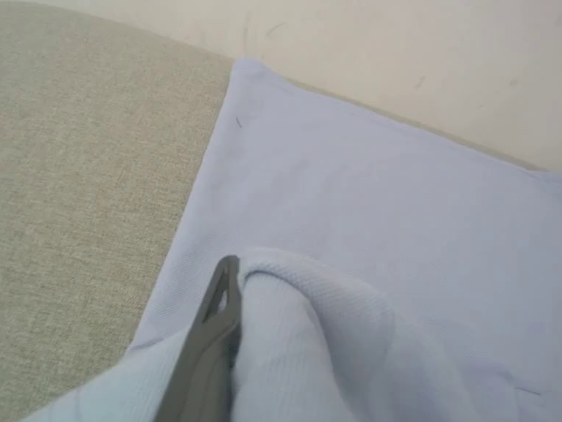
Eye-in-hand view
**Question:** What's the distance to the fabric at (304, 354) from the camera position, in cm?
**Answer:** about 6.9cm

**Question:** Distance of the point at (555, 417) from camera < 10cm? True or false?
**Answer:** false

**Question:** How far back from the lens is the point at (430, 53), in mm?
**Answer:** about 529mm

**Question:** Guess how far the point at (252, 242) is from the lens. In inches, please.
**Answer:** about 8.1in

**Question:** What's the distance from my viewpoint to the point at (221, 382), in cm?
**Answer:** about 6.4cm

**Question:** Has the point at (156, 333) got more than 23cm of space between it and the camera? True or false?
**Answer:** false

